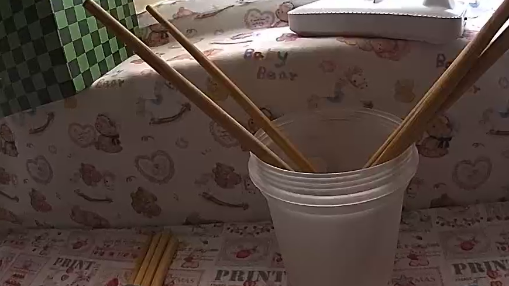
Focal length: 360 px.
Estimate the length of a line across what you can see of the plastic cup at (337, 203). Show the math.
Physical span ≈ 8.4 cm
Edges: (254, 184), (400, 219)
Span in pixels = √((400 - 254)² + (219 - 184)²) = 150 px
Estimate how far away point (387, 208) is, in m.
0.19
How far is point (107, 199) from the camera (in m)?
0.30
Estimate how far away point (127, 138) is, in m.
0.27
